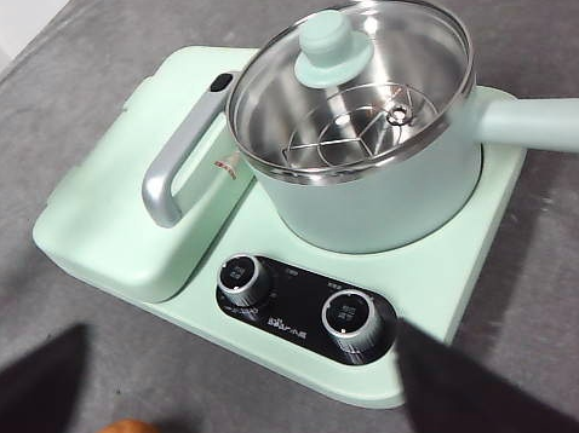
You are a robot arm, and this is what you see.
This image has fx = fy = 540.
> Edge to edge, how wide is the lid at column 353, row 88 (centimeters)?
Roughly 9.7 cm.
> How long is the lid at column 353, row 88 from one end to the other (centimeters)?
around 15.0 cm
